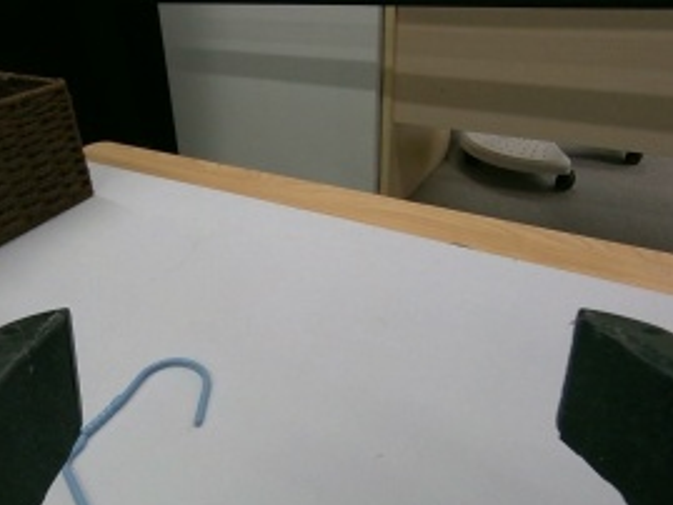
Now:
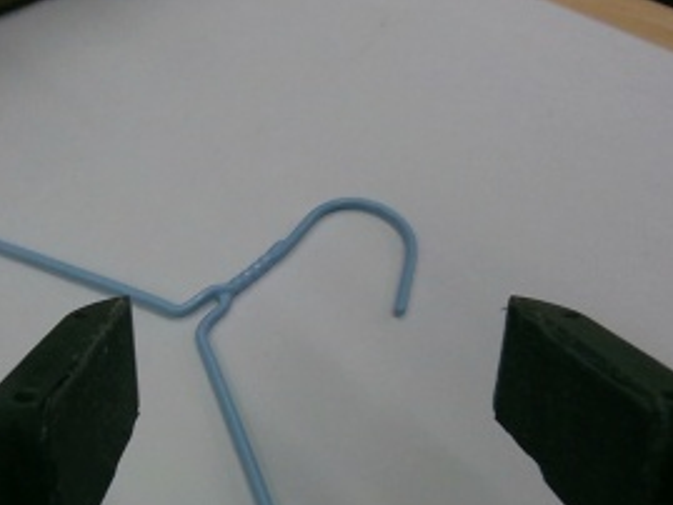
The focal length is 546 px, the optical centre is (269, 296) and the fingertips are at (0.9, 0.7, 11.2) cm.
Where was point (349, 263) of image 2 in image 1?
[167, 401]
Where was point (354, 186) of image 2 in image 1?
[170, 350]
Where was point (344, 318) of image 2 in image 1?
[164, 437]
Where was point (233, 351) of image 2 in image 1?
[89, 474]
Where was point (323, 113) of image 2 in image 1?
[151, 308]
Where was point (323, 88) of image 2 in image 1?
[152, 292]
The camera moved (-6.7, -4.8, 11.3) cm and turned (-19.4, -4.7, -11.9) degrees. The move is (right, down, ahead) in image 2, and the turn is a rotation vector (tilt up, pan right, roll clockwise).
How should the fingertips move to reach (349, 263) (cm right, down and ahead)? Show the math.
In image 1: (167, 401)
Lens distortion: small
With the camera's turn undone = (167, 401) rotated by (19.4, 4.7, 11.9) degrees = (213, 197)
Parallax in x = 213 - 349 = -136 px
Pixels from centre = 213 - 269 = -56 px
Depth = (focal length * move right - pixels from centre * move ahead) / parallax = (546 * (-6.7) - (-56) * 11.3) / (-136) = (-3658.2 - (-632.8)) / (-136) = -3025.4 / (-136) = 22.2 cm
Right of the camera = (x - centre x) * depth / focal length = (349 - 269) * 22.2 / 546 = 3.3 cm
Down from the camera = (y - centre y) * depth / focal length = (263 - 296) * 22.2 / 546 = -1.3 cm
Offset = (right, down, depth) - fingertips = (3.3, -1.3, 22.2) - (0.9, 0.7, 11.2) = (2.4, -2.0, 11.0) cm
Would closing now pinch that exact spot? no
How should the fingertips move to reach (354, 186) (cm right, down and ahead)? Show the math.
In image 1: (170, 350)
Lens distortion: small
With the camera's turn undone = (170, 350) rotated by (19.4, 4.7, 11.9) degrees = (224, 146)
Parallax in x = 224 - 354 = -130 px
Pixels from centre = 224 - 269 = -45 px
Depth = (focal length * move right - pixels from centre * move ahead) / parallax = (546 * (-6.7) - (-45) * 11.3) / (-130) = (-3658.2 - (-508.5)) / (-130) = -3149.7 / (-130) = 24.2 cm
Right of the camera = (x - centre x) * depth / focal length = (354 - 269) * 24.2 / 546 = 3.8 cm
Down from the camera = (y - centre y) * depth / focal length = (186 - 296) * 24.2 / 546 = -4.9 cm
Offset = (right, down, depth) - fingertips = (3.8, -4.9, 24.2) - (0.9, 0.7, 11.2) = (2.9, -5.6, 13.0) cm
Would closing now pinch that exact spot? no
